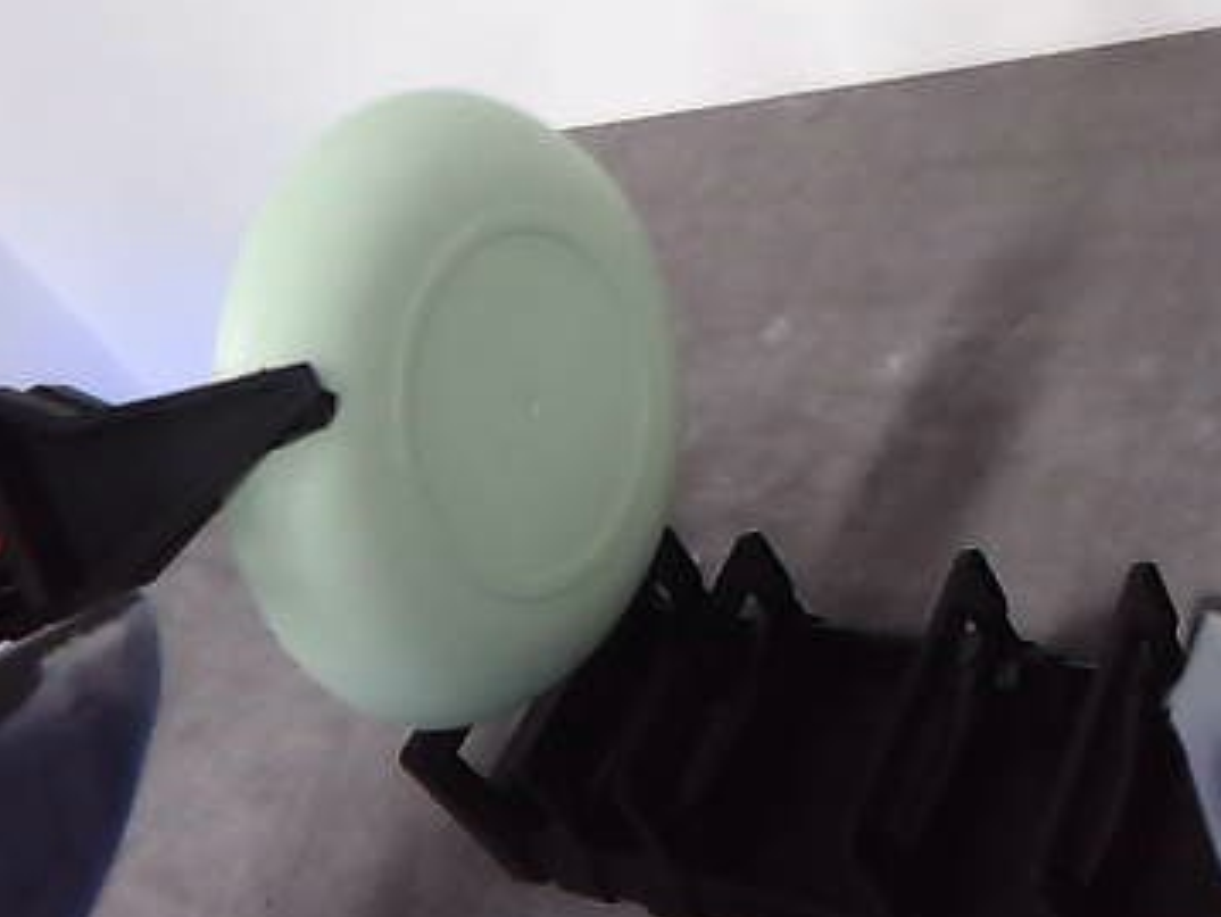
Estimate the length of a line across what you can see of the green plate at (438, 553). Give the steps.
Physical size ≈ 17.8 cm
Edges: (430, 92), (469, 722)
Size in pixels = √((469 - 430)² + (722 - 92)²) = 631 px
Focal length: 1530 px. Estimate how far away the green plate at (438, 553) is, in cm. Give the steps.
Depth = focal length × physical size / size in pixels = 1530 × 17.8 / 631 = 43.2 cm
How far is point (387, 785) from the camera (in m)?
0.656
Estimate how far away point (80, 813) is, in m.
0.114
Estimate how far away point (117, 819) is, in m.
0.121
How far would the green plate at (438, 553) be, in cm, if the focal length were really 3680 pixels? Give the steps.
Depth = focal length × physical size / size in pixels = 3680 × 17.8 / 631 = 103.8 cm
